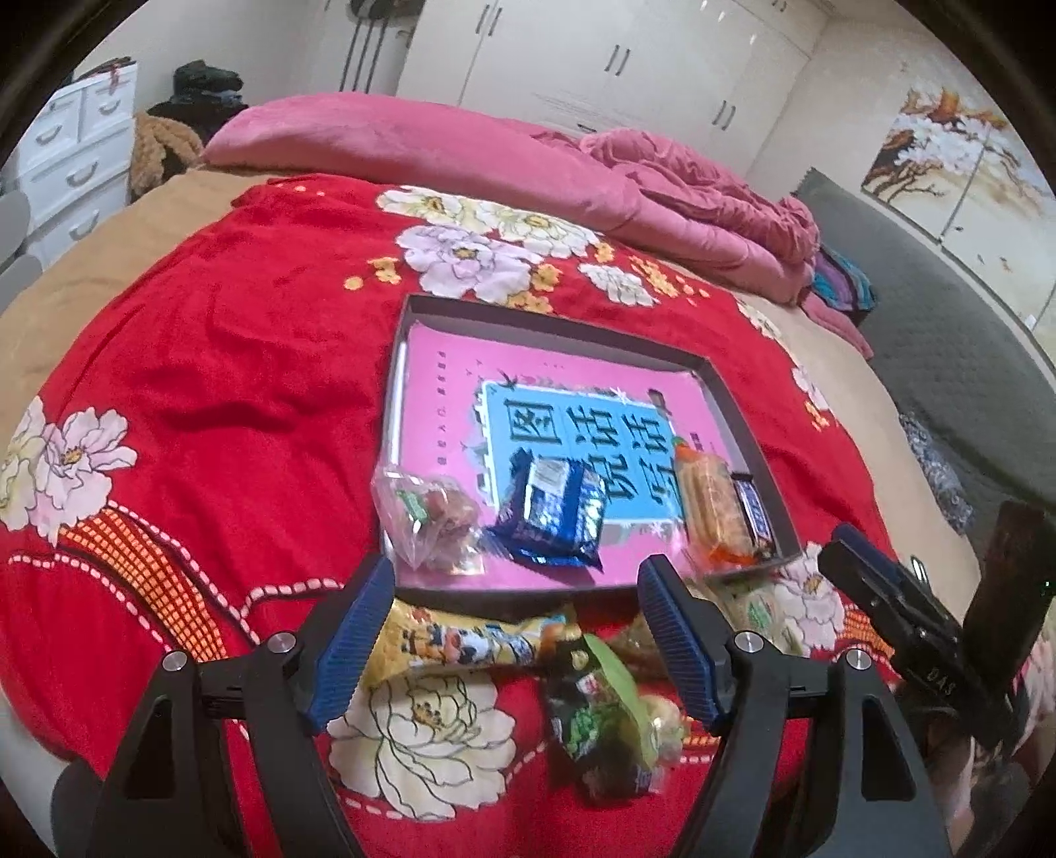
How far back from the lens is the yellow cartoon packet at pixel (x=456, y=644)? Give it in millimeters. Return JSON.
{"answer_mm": 153}

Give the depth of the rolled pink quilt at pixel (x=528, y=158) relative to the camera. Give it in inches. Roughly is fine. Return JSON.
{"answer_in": 22}

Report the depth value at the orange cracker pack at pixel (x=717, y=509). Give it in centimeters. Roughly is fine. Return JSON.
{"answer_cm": 26}

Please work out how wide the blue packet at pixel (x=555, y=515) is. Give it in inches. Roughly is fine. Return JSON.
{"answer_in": 2}

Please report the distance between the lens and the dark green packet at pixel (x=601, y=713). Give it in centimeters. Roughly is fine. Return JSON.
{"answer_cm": 16}

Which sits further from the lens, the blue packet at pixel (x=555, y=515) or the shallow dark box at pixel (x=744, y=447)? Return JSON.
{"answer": "shallow dark box"}

